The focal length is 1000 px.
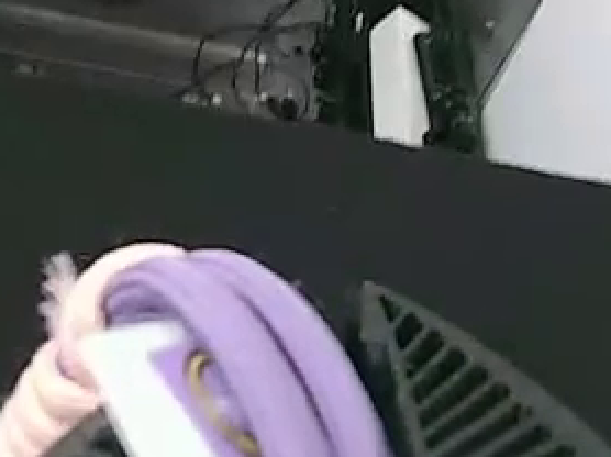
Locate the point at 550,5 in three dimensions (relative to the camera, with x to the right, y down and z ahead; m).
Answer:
(0.298, -0.271, 1.173)

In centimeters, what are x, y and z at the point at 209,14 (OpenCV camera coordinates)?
(-15.3, -34.1, 157.8)

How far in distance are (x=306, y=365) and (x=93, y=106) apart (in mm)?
404

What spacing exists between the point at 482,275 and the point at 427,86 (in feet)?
2.81

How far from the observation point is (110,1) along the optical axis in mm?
1550

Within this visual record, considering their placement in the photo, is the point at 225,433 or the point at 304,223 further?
the point at 304,223

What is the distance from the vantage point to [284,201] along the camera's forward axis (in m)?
0.48

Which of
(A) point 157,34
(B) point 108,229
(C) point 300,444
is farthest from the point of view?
(A) point 157,34

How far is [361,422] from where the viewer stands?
10.7 centimetres

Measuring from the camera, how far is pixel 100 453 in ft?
0.33

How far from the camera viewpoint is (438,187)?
1.655 ft

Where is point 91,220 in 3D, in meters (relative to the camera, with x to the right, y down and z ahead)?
(-0.095, -0.004, 0.458)

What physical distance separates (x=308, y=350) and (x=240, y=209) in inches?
14.50

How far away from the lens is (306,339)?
4.35 inches

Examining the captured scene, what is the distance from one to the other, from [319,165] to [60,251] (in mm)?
131

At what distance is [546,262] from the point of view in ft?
1.62

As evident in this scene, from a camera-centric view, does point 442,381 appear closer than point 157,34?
Yes

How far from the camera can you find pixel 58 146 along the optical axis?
47.7 cm

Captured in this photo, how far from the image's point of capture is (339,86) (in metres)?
1.41

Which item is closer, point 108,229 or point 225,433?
point 225,433

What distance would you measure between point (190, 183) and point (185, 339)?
0.37 m

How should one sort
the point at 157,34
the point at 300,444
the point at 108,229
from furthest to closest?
the point at 157,34, the point at 108,229, the point at 300,444

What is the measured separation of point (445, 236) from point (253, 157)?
0.10 metres
